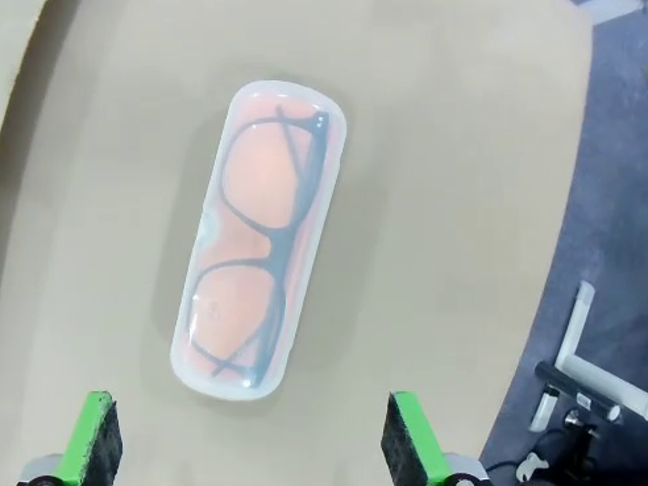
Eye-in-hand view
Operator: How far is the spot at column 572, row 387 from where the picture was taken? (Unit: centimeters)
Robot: 116.1 cm.
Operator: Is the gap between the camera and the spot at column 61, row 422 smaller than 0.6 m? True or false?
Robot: True.
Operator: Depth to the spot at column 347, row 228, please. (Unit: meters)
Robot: 0.263 m.
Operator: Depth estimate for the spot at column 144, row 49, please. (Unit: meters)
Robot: 0.231 m.
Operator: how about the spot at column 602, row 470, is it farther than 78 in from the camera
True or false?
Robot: False.
